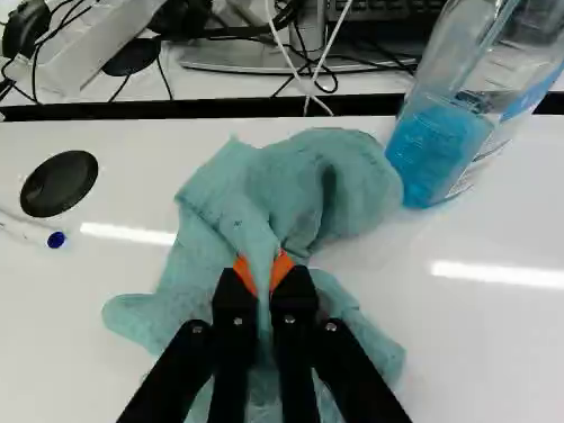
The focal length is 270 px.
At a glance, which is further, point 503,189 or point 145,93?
point 145,93

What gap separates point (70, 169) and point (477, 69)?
35.3cm

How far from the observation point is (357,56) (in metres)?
0.315

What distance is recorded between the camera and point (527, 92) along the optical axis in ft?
0.457

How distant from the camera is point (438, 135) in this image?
0.556 ft

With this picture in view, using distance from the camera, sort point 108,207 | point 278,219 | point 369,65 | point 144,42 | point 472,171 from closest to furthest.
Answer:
point 278,219 < point 472,171 < point 108,207 < point 369,65 < point 144,42

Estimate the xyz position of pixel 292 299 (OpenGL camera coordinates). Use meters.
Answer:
(0.004, -0.039, -0.119)

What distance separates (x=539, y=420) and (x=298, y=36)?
37.4 centimetres

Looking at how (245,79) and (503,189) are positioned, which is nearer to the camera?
(503,189)

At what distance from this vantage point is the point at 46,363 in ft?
0.593

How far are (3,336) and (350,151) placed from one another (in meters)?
0.300

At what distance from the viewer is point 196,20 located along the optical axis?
0.364 meters

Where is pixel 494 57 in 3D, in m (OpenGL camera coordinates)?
(0.100, 0.072, -0.132)

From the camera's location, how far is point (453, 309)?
0.193 meters

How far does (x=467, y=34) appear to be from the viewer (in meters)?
0.131

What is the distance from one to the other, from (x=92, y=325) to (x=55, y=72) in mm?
315

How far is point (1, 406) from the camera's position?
0.548 ft

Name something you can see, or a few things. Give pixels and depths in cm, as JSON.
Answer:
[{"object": "blue-capped marker", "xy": [18, 226], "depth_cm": 23.3}, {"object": "black disc", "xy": [61, 185], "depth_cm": 26.3}, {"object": "green towel", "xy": [286, 187], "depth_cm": 16.3}]
